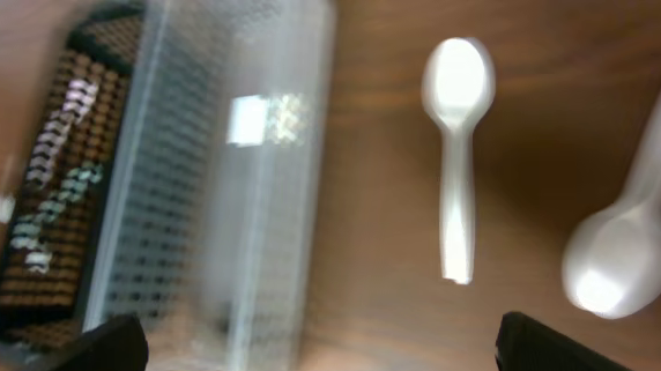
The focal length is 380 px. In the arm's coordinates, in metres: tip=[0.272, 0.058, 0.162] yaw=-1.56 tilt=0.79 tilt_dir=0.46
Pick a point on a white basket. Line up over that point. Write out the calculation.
White basket: pixel (200, 265)
Going straight down, the gripper lands at: (418, 322)
Gap right in the image ≈ -0.184 m
Gap up in the image ≈ 0.044 m
Image right, in the arm's axes = (cos(yaw), sin(yaw)) = (cos(-1.56), sin(-1.56)) = (0.011, -1.000)
Image up, in the arm's axes = (-sin(yaw), cos(yaw)) = (1.000, 0.011)
Move = gap right × image right + gap up × image up = -0.184 × (0.011, -1.000) + 0.044 × (1.000, 0.011) = (0.042, 0.184) m
Goal = tip + move = (0.272, 0.058) + (0.042, 0.184) = (0.314, 0.242) m
Length of the move = √(0.042² + 0.184²) = 0.189 m
Lined up to begin with (within 0.02 m)? 0.189 ≥ 0.02, so no
